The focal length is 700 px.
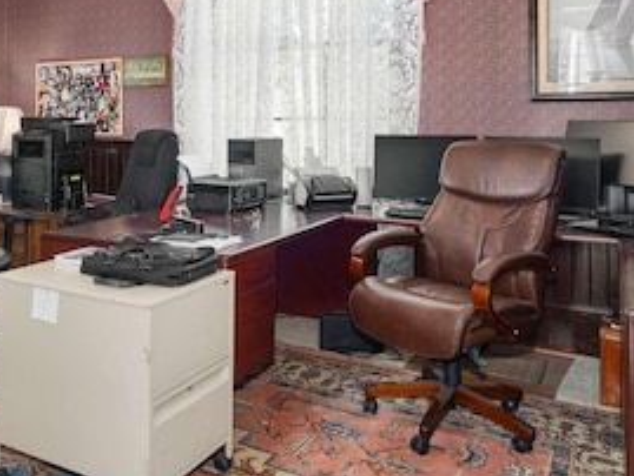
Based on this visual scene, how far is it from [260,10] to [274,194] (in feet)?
4.06

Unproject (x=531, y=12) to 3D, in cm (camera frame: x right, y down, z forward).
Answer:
(114, -124, 391)

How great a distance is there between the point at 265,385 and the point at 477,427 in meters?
0.90

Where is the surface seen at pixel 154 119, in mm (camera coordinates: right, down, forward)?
(-1194, -867, 4917)

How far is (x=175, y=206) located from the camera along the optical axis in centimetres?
329

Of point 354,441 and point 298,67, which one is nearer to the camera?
point 354,441

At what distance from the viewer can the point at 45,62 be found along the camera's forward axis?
17.0 feet

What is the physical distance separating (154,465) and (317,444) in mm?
863

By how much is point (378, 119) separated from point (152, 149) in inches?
55.3

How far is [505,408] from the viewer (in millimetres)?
3046

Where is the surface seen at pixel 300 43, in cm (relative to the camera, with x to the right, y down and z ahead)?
(-11, -125, 438)

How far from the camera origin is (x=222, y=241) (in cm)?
285

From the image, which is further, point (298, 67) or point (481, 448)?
point (298, 67)

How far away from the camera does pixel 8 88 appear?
5377 millimetres

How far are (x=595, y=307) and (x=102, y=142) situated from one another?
3388 millimetres

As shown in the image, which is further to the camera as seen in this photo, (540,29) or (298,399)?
(540,29)

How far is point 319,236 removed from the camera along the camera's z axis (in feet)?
14.0

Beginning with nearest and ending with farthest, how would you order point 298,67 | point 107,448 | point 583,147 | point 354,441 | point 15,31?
point 107,448 < point 354,441 < point 583,147 < point 298,67 < point 15,31

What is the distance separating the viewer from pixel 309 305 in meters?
4.37

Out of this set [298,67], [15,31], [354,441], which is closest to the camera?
[354,441]

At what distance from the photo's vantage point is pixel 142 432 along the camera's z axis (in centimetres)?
200

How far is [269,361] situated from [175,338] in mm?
1440

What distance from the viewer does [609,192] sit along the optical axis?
3.73 metres
